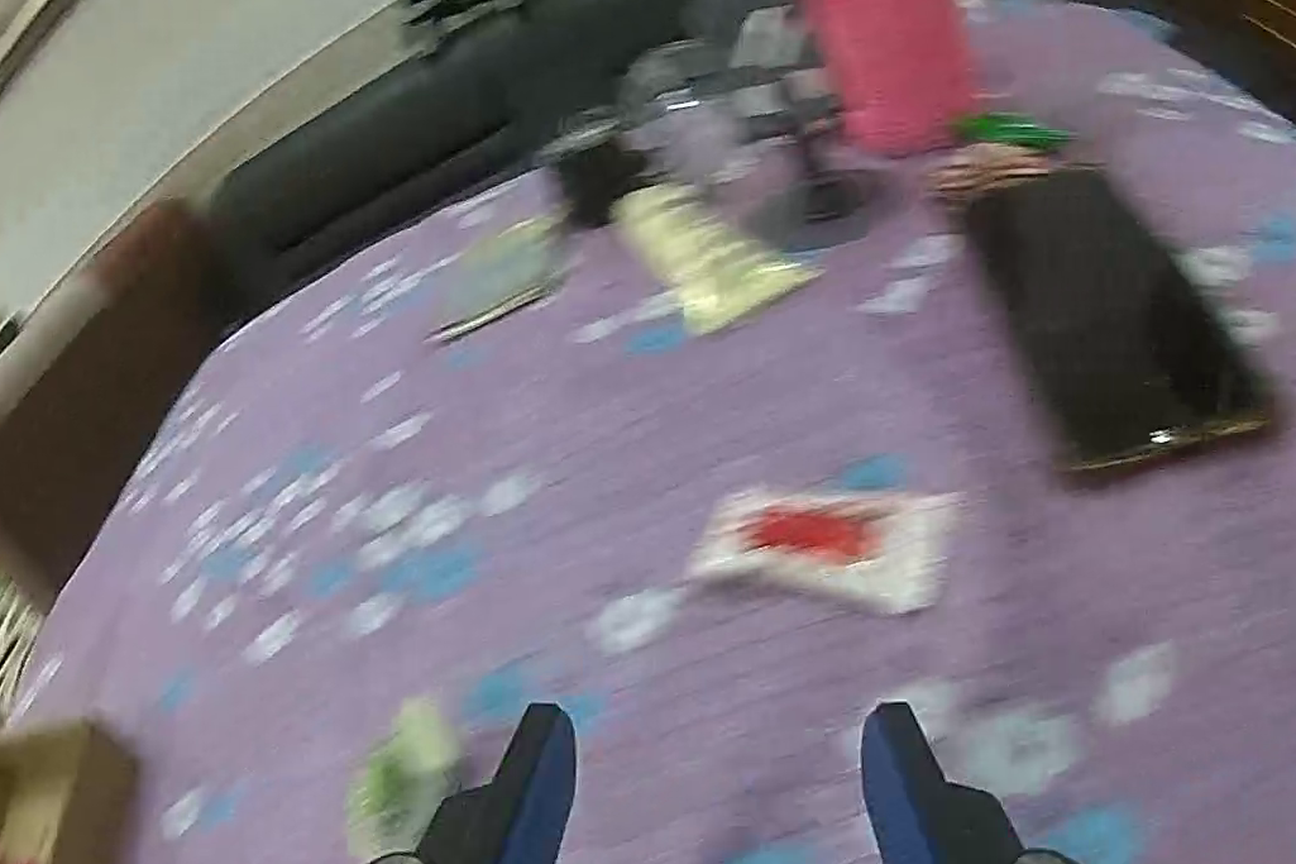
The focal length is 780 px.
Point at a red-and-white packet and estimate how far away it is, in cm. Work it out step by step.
Position in the image: (868, 550)
Opposite edges: (698, 543), (943, 555)
Size in pixels = √((943 - 698)² + (555 - 543)²) = 245 px
Real size ≈ 7.5 cm
Depth = focal length · real size / size in pixels = 780 · 7.5 / 245 = 23.9 cm
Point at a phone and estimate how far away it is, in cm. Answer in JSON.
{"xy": [1136, 368], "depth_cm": 21.6}
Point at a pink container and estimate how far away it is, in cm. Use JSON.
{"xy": [889, 25], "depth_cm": 31.1}
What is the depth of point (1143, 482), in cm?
20.0
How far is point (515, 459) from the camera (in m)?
0.326
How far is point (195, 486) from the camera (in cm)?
47.8
